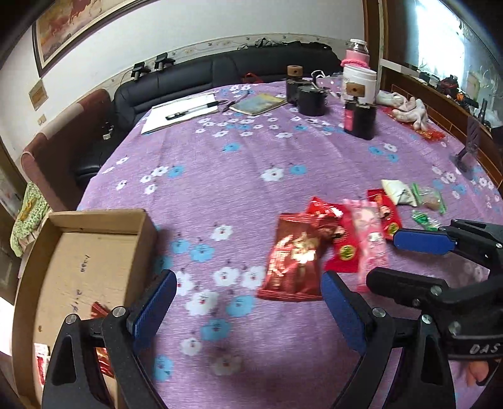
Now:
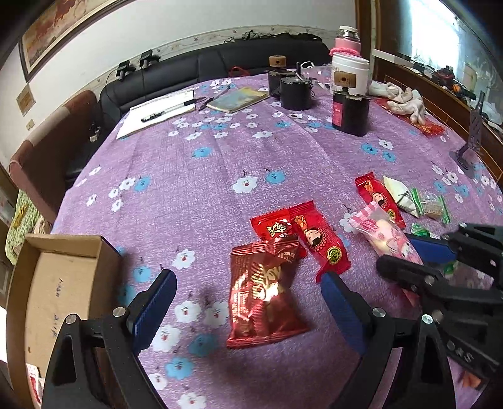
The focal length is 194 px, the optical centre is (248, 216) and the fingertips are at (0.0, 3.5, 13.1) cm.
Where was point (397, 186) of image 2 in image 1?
[396, 186]
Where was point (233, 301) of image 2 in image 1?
[272, 257]
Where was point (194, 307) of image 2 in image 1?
[233, 272]
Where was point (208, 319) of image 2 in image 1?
[245, 281]
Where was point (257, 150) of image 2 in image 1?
[280, 148]
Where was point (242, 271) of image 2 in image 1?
[287, 234]
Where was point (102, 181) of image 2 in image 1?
[131, 169]
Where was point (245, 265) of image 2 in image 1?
[290, 229]
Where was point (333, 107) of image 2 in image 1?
[345, 114]
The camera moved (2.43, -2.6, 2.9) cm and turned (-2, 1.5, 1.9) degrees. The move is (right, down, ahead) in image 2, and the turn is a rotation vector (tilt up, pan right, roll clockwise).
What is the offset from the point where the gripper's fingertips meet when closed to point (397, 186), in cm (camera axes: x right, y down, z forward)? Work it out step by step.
Same point in image 1: (396, 186)
Lens distortion: too large to triangulate
Depth by eye ≈ 15.2 cm
Right of the camera ≈ 15.1 cm
Down from the camera ≈ -3.1 cm
From the fingertips = (right, down, depth) - fingertips = (15.1, -3.1, 15.2) - (0.0, 3.5, 13.1) = (15.1, -6.6, 2.1) cm
Between the fingers? no
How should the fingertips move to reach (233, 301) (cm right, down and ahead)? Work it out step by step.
Same point in image 1: (272, 257)
Lens distortion: too large to triangulate
Depth by eye ≈ 11.4 cm
Right of the camera ≈ -1.0 cm
Down from the camera ≈ 5.4 cm
From the fingertips = (right, down, depth) - fingertips = (-1.0, 5.4, 11.4) - (0.0, 3.5, 13.1) = (-1.0, 1.9, -1.7) cm
Between the fingers? maybe
